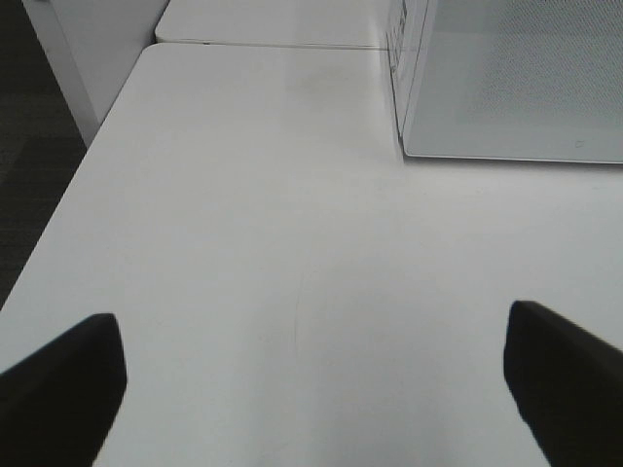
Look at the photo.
- to point at the microwave near (516, 80) how must the gripper move in left right and up down
In centimeters, please. Format: JSON Use signs: + is right and up.
- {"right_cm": 19.7, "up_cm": 2.8}
